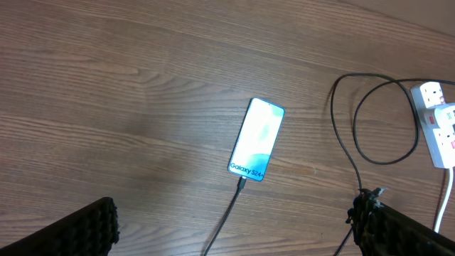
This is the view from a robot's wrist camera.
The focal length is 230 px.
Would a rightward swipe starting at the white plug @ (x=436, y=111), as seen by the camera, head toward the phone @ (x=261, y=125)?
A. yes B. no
B
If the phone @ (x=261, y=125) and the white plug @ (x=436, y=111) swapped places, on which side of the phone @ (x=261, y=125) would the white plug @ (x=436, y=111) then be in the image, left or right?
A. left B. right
A
